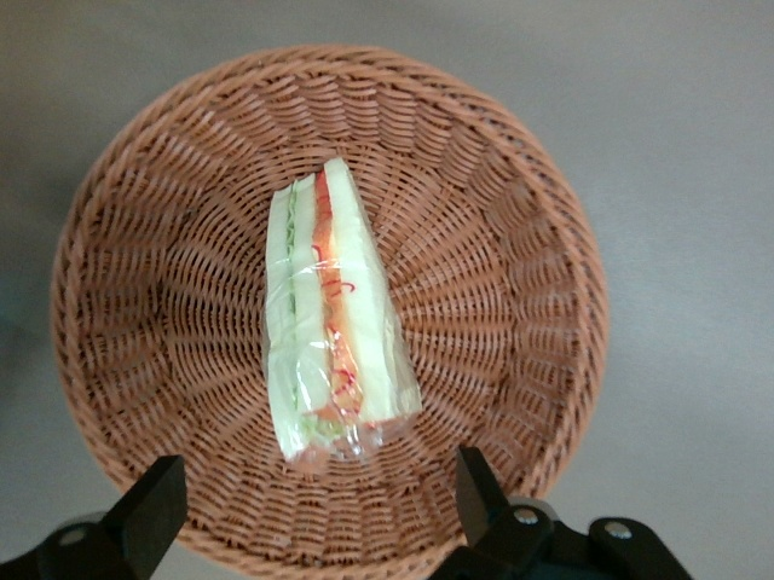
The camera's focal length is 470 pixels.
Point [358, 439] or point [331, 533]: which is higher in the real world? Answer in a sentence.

Point [358, 439] is higher.

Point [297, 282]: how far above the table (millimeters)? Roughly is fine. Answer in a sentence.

Its height is 101 millimetres.

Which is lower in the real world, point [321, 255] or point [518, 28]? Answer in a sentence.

It's point [518, 28].

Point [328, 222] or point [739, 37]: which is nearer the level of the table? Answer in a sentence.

It's point [739, 37].

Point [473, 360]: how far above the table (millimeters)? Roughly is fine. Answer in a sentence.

It's 17 millimetres up.

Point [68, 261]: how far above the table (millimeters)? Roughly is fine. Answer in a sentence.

It's 54 millimetres up.

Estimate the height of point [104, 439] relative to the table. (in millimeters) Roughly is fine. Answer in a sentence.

It's 55 millimetres up.

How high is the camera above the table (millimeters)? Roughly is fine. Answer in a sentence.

It's 297 millimetres up.

